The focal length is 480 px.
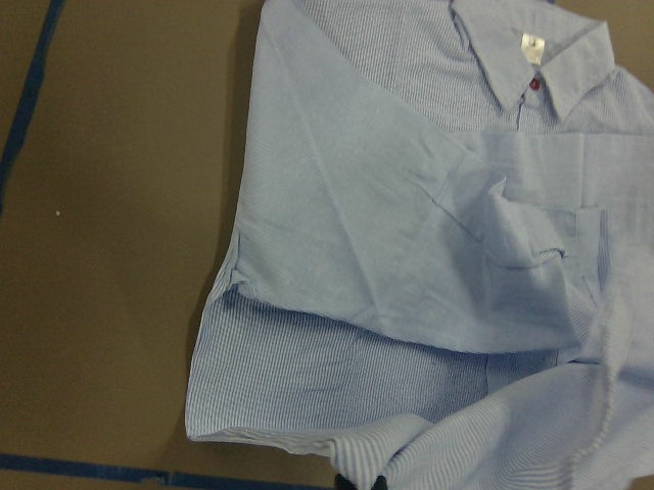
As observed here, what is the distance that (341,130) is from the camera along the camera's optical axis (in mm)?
379

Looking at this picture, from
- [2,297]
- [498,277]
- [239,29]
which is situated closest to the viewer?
[2,297]

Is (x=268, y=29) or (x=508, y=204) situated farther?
(x=508, y=204)

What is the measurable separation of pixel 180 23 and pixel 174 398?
0.277 metres

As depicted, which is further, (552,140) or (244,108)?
(552,140)

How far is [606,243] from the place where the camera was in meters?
0.491

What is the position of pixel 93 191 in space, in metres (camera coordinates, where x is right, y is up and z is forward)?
(-0.164, 0.040, 0.333)

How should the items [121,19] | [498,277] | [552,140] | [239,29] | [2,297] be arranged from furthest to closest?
[552,140]
[498,277]
[239,29]
[121,19]
[2,297]

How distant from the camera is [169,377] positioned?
1.145ft

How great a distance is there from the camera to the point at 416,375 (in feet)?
1.285

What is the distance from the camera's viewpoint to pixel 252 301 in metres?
0.353

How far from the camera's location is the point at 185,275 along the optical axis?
35.2 cm

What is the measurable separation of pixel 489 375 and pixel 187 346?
0.256 meters

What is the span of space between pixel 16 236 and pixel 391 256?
0.878ft

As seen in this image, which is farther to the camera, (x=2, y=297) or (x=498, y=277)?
(x=498, y=277)

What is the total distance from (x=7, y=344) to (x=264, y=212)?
0.632ft

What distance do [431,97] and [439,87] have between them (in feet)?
0.043

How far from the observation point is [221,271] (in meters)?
0.350

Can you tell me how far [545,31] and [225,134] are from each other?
12.94 inches

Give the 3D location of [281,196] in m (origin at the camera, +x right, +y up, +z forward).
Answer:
(-0.034, 0.038, 0.356)

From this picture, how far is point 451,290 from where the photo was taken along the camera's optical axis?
1.308 feet

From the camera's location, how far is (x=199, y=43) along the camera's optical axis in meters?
0.356

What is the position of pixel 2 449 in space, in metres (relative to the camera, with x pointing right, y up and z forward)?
(-0.216, -0.135, 0.314)
